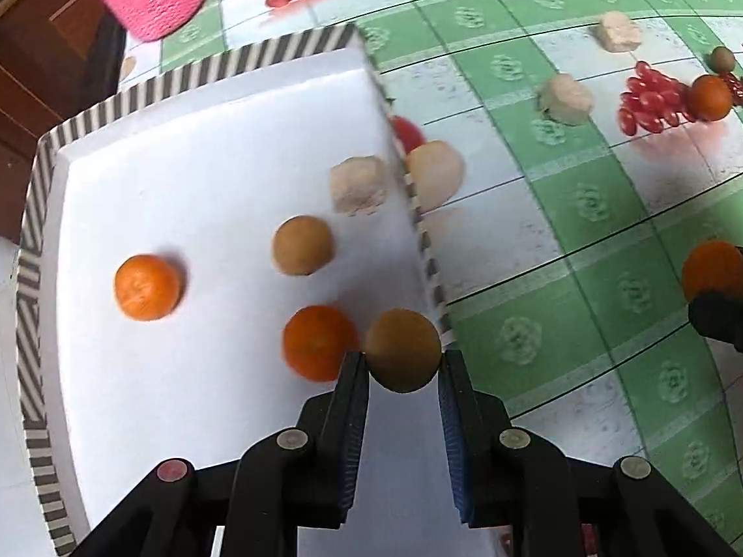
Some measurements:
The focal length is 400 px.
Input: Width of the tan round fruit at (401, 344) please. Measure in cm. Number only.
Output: 2.3
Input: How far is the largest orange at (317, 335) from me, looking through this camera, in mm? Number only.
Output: 153
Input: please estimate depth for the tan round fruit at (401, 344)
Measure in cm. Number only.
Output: 11.0
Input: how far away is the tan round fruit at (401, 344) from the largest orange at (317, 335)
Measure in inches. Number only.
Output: 2.1
